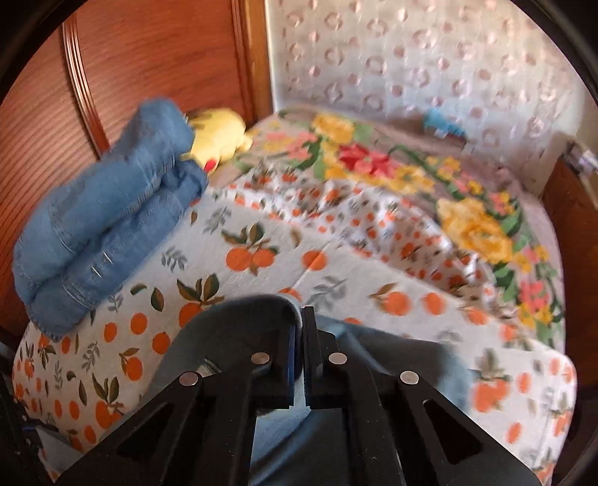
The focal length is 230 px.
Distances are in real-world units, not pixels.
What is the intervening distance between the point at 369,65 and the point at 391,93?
0.257 m

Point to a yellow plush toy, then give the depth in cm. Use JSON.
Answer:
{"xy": [216, 134], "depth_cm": 61.0}

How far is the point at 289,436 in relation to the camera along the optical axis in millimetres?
127

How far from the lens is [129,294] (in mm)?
208

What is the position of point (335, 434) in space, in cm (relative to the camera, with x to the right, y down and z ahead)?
(2.5, 12.2, 12.2)

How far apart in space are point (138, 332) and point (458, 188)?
37.65 inches

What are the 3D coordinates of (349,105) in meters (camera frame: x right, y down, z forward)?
(0.388, -1.153, 1.494)

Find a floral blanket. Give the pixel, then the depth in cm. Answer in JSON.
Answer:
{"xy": [430, 175], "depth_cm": 72.2}

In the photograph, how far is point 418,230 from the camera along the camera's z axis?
525 mm

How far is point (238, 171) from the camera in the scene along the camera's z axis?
640mm

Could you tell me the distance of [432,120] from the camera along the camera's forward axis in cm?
118.3

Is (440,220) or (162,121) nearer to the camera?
(162,121)

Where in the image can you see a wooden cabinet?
(575, 209)

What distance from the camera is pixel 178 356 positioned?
6.08 inches

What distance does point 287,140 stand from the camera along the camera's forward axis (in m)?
0.786

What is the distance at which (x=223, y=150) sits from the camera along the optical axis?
62.8 cm

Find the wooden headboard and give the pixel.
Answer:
(131, 75)

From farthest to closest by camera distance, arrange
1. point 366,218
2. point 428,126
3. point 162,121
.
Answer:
point 428,126
point 366,218
point 162,121

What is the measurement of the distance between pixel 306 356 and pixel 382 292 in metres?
0.138

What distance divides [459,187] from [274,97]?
175.0 cm

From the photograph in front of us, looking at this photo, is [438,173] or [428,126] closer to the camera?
[438,173]

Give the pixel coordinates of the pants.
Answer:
(243,328)
